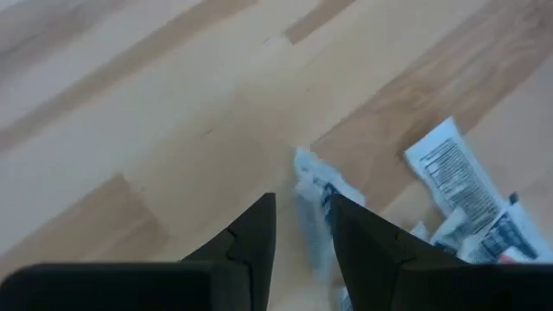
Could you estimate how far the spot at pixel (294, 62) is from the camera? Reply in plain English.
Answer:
The distance between the lens and the spot at pixel (294, 62) is 141mm.
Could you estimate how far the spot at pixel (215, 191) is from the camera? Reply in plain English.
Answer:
The distance between the lens and the spot at pixel (215, 191) is 129mm.
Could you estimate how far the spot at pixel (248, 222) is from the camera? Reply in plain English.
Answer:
The distance between the lens and the spot at pixel (248, 222) is 79mm.
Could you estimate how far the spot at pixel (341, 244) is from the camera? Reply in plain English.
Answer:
The distance between the lens and the spot at pixel (341, 244) is 91mm.
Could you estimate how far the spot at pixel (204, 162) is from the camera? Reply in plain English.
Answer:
The distance between the lens and the spot at pixel (204, 162) is 130mm.
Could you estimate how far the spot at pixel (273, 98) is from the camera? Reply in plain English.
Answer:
The distance between the lens and the spot at pixel (273, 98) is 138mm.
